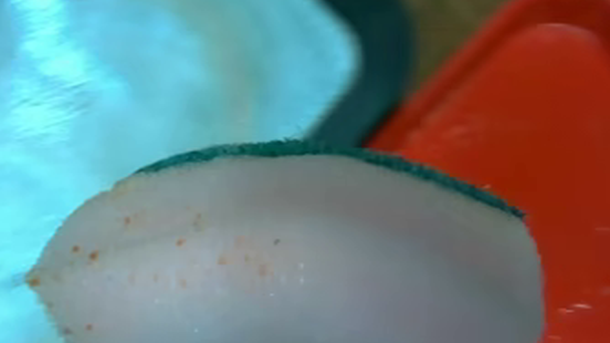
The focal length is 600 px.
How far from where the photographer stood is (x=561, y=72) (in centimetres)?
24.5

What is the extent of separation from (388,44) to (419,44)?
0.73 inches

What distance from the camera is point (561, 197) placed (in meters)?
0.25

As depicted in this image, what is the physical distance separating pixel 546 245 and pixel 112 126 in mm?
178

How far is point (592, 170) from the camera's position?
0.816ft

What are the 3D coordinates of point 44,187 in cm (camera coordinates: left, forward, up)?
(9.0, 20.4, -0.5)

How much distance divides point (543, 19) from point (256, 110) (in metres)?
0.12

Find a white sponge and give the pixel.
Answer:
(304, 294)

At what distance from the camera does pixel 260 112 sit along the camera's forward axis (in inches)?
8.59

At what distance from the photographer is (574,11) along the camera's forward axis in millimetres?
242

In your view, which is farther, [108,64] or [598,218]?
[598,218]

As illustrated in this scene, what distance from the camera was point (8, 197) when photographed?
20.2 cm

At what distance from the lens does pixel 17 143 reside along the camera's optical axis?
202 millimetres

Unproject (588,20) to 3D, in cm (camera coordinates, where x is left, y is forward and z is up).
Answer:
(-11.7, 24.4, 6.2)

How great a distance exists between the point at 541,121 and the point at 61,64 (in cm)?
18.6

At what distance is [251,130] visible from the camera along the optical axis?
21.7 cm
